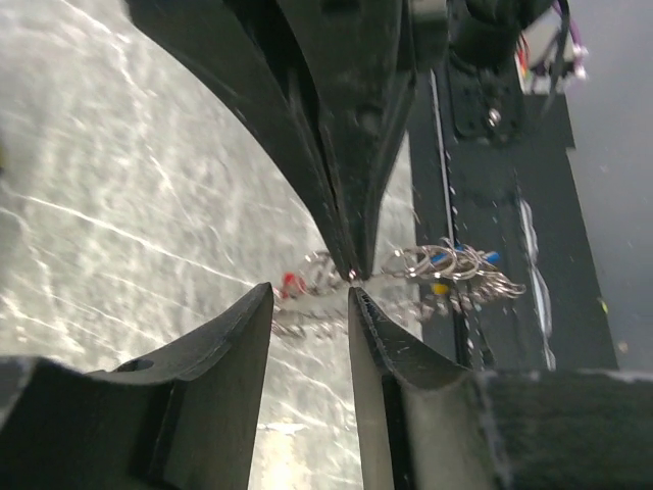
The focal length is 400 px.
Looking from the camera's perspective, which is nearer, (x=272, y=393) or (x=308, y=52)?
(x=308, y=52)

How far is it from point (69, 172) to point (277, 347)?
0.289 meters

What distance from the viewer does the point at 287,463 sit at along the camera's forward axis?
1.034 ft

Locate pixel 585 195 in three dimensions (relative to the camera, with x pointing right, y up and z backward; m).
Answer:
(0.240, 0.048, -0.366)

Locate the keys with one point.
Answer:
(291, 284)

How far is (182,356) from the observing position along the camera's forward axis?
3.23 inches

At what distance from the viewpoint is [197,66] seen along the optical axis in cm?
8.8

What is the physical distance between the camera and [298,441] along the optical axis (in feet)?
1.050

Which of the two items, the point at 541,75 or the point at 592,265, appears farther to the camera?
the point at 541,75

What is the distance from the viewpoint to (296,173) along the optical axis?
0.393ft

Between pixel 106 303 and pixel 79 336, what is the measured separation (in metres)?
0.036

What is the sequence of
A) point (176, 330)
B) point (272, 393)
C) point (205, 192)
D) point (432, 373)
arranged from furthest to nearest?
point (205, 192)
point (176, 330)
point (272, 393)
point (432, 373)

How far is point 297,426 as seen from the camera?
0.324 m

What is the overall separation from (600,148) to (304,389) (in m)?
0.356

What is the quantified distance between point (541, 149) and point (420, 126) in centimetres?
11.7

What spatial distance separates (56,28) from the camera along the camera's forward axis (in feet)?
1.577

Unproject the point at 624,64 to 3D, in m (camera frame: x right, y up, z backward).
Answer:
(0.309, 0.188, -0.408)

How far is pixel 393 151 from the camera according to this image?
154 mm
